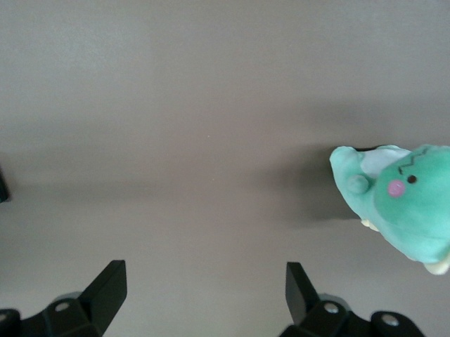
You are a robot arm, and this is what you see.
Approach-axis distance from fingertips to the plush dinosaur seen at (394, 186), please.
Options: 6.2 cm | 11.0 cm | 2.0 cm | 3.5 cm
11.0 cm
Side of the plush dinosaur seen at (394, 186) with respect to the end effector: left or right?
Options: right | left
right
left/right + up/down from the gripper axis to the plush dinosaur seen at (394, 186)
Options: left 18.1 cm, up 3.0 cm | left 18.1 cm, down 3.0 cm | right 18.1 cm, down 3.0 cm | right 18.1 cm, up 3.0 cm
right 18.1 cm, up 3.0 cm
